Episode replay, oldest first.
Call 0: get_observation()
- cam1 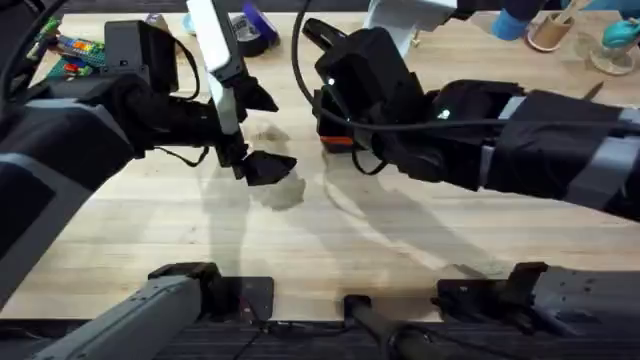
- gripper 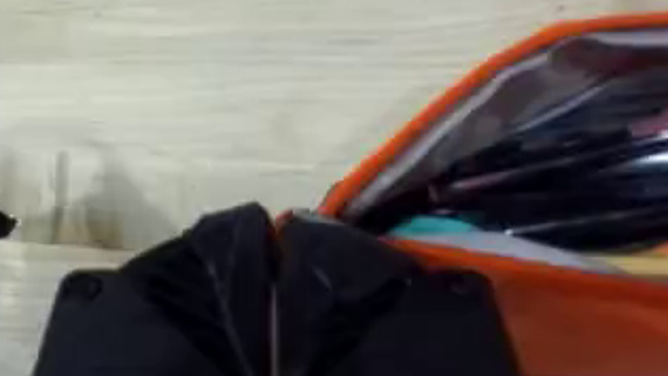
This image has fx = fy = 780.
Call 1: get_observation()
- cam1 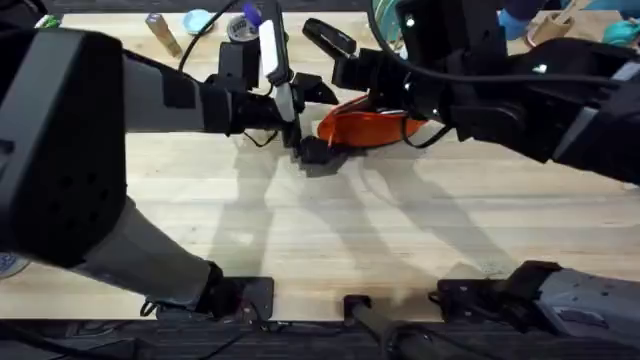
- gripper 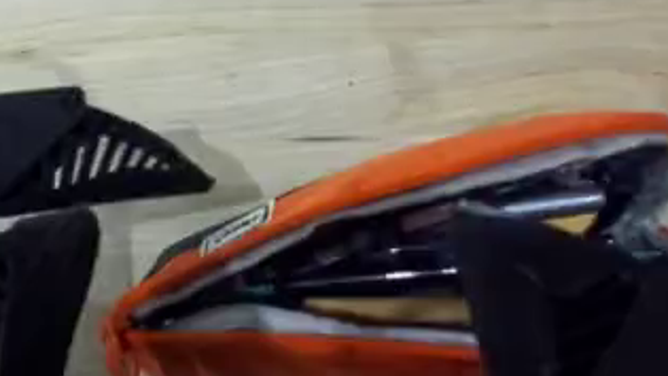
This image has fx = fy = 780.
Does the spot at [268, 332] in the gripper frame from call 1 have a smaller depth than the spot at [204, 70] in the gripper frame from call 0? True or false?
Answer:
True.
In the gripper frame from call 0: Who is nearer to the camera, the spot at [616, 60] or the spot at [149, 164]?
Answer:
The spot at [616, 60].
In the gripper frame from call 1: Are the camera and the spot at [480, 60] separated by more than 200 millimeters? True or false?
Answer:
True.
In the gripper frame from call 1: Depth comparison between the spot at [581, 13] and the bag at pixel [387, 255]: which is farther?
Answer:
The spot at [581, 13].
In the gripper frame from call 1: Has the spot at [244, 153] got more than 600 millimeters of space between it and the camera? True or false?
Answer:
False.
